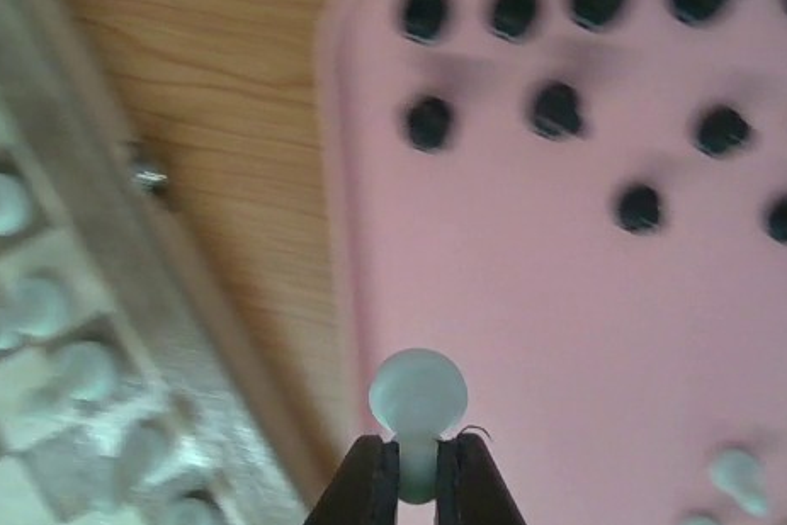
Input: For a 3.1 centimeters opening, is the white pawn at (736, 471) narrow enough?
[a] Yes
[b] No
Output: a
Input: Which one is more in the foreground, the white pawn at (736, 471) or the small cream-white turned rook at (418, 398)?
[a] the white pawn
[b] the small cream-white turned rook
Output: b
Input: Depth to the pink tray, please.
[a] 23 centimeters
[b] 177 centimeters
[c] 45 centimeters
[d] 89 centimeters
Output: a
